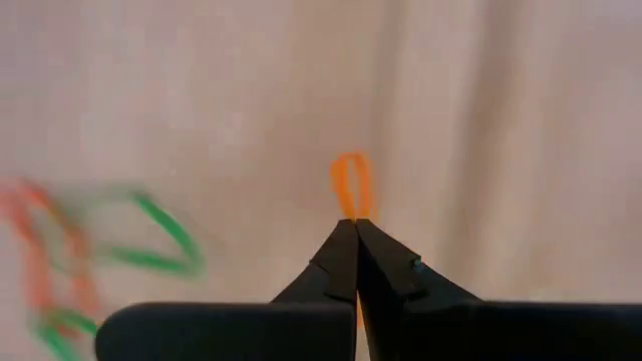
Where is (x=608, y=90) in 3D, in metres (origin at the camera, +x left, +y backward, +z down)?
(-0.153, -0.173, -0.050)

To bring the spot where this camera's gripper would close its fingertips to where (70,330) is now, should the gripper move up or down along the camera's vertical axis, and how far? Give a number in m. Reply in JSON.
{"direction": "down", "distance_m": 0.056}

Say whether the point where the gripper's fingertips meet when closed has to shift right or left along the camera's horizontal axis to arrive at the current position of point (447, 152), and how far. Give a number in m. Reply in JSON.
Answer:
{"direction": "right", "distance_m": 0.055}

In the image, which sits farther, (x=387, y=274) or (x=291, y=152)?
(x=291, y=152)

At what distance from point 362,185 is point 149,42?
12.0 centimetres

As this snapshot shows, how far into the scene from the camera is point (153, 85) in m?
0.150

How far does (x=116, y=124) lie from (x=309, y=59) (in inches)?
3.76

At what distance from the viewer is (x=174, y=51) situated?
0.486ft

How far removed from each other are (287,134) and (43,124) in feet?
0.366

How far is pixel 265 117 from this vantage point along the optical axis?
0.516ft

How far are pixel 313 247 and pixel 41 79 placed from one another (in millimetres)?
148

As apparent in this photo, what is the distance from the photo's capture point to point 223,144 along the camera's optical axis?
0.157 meters

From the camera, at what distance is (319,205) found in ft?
0.550

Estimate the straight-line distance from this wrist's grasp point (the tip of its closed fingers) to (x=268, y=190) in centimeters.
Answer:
6.8

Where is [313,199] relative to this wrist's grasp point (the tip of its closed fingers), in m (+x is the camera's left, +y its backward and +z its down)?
(0.015, -0.057, -0.011)

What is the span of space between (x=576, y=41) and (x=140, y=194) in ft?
0.768

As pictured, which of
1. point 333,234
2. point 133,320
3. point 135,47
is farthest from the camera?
point 135,47

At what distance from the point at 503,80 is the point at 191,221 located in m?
0.174

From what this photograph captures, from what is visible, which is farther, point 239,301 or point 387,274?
point 239,301

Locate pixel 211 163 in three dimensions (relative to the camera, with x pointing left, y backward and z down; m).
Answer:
(0.055, -0.158, -0.010)

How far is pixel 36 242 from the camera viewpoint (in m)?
0.155

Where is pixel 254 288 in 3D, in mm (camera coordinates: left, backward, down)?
(37, -172, 56)

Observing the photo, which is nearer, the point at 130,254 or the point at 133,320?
the point at 133,320

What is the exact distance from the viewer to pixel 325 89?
0.518ft

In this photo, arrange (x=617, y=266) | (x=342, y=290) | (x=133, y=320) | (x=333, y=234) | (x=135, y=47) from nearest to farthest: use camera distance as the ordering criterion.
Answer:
(x=133, y=320), (x=342, y=290), (x=333, y=234), (x=135, y=47), (x=617, y=266)

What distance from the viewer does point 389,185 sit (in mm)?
170

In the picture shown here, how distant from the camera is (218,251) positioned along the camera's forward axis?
0.166 metres
